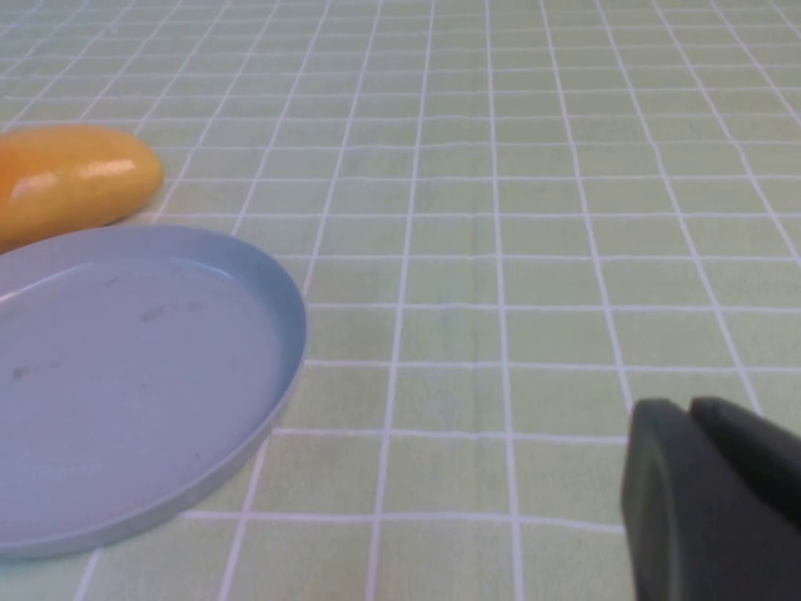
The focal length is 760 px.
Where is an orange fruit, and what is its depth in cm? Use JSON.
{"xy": [69, 182], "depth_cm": 40.6}
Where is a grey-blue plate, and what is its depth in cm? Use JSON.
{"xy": [125, 376], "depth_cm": 34.4}
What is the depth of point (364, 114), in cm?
55.9
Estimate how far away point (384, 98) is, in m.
0.58
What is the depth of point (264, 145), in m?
0.52
